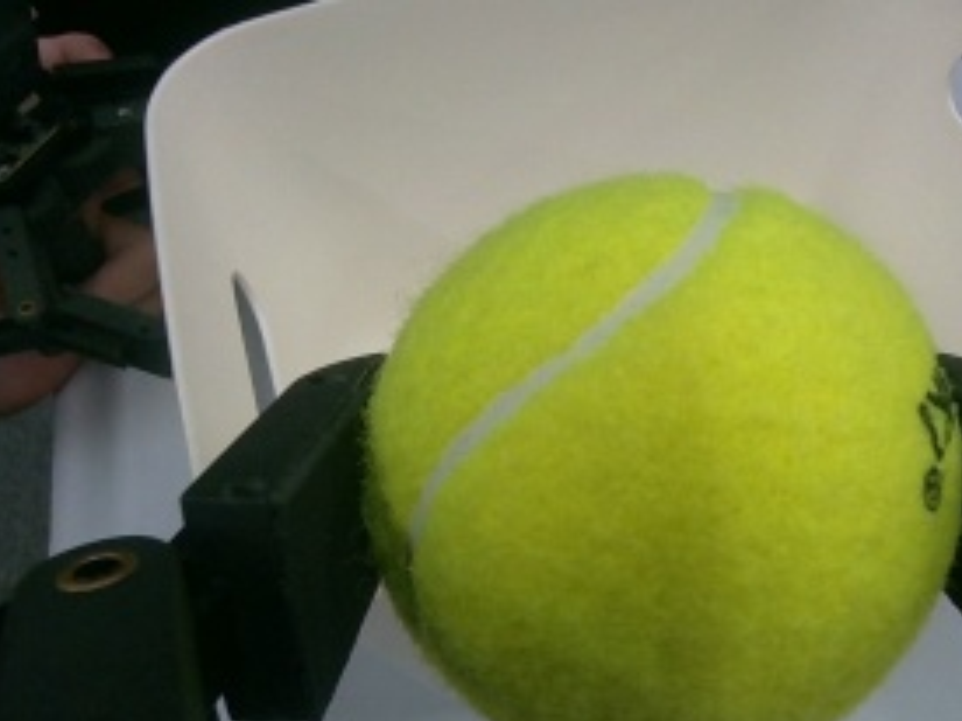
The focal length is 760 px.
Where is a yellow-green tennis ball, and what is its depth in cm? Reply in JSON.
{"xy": [662, 432], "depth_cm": 6.9}
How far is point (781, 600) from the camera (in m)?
0.071
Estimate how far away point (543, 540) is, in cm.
7.1
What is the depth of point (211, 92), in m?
0.215
